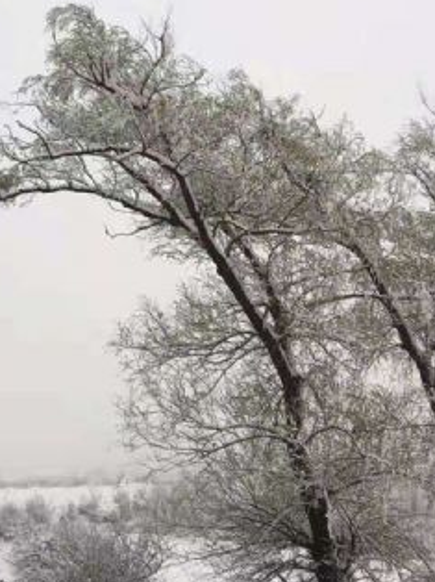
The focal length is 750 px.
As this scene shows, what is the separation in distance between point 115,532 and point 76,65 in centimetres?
1198

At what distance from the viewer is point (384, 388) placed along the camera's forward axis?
8745 millimetres

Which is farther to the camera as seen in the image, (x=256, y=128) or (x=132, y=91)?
(x=256, y=128)

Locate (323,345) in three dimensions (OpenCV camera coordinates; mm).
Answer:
(1195, 611, 8515)

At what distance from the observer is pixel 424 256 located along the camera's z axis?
9.23 metres

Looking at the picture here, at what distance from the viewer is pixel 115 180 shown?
24.8 feet

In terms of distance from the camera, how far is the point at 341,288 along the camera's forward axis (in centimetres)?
880

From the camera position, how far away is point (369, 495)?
809 centimetres

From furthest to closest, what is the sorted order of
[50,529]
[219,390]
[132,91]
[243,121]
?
1. [50,529]
2. [219,390]
3. [243,121]
4. [132,91]

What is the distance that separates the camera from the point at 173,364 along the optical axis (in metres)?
8.87

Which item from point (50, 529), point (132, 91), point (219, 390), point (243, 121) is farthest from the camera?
point (50, 529)

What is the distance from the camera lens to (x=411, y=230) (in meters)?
9.20

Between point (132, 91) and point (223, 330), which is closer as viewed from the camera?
point (132, 91)

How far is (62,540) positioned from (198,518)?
11611mm

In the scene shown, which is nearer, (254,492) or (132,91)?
(132,91)

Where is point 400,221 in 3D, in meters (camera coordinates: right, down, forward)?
(2.29, -0.87, 9.24)

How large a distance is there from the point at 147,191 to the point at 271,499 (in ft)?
12.2

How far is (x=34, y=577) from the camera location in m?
19.1

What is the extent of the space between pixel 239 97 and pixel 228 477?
4293 mm

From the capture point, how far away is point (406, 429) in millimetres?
8199

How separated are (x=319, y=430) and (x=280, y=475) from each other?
31.6 inches

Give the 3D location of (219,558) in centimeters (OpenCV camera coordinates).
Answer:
(4, 324, 951)

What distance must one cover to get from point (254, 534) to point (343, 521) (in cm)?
107
